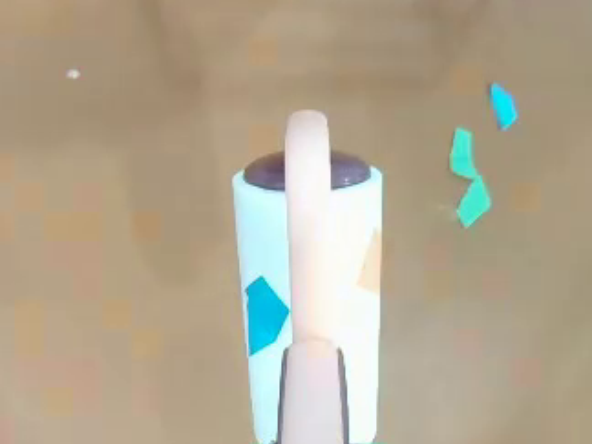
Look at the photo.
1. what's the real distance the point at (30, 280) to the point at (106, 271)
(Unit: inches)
1.6 inches.
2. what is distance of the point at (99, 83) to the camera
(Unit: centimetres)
32.0 centimetres.
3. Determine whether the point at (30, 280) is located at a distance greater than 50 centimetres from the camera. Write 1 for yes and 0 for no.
0
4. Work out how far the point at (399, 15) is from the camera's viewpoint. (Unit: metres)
0.418 metres.
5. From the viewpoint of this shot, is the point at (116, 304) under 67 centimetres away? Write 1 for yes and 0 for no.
1
